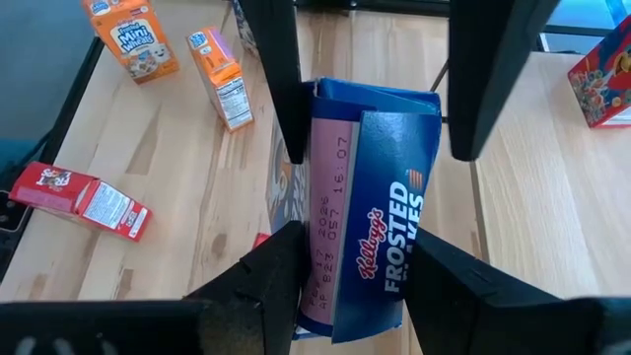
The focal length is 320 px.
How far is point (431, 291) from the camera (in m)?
0.076
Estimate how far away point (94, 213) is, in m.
0.316
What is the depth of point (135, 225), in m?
0.389
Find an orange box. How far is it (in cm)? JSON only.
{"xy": [123, 19], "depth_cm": 41.2}
